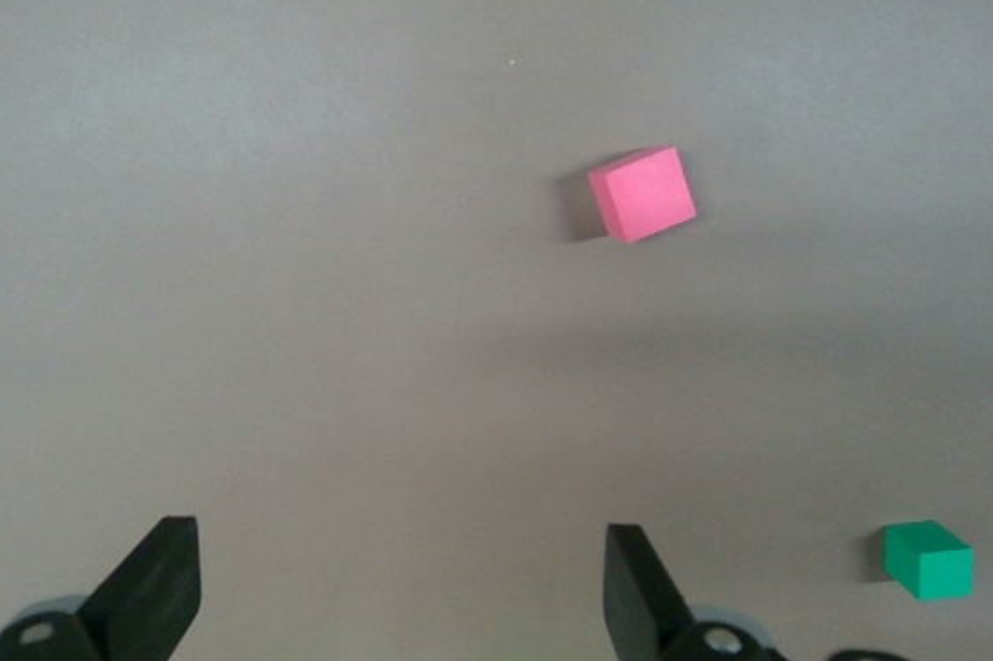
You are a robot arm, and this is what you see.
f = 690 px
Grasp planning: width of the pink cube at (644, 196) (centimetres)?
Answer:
Roughly 6.9 cm
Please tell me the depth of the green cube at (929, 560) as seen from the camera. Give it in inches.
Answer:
Roughly 24.7 in
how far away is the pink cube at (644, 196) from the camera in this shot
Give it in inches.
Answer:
Roughly 21.5 in
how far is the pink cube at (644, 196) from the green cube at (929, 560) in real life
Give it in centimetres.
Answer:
Roughly 43.6 cm
